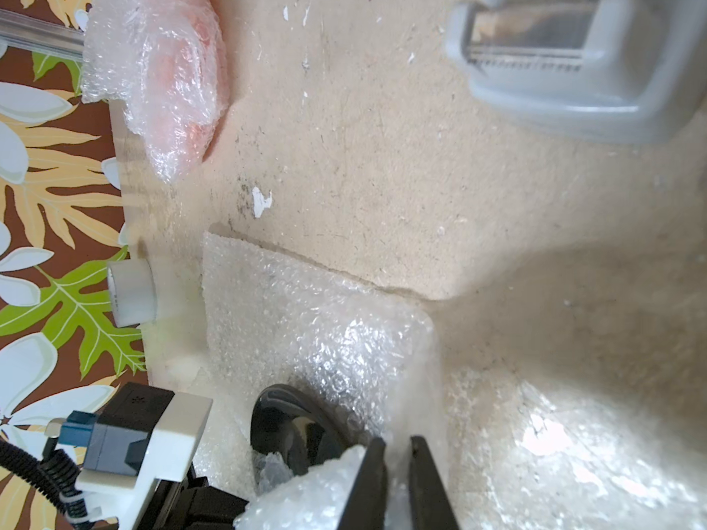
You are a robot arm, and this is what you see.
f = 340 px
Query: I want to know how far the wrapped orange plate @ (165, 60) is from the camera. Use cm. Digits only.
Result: 22.8
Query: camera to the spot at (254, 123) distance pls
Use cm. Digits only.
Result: 24.5
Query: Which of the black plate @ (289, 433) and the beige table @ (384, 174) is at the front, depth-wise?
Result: beige table
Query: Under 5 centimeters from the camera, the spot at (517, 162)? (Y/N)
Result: N
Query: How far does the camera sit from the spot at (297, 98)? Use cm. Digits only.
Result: 20.1
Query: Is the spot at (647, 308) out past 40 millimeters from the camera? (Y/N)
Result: Y
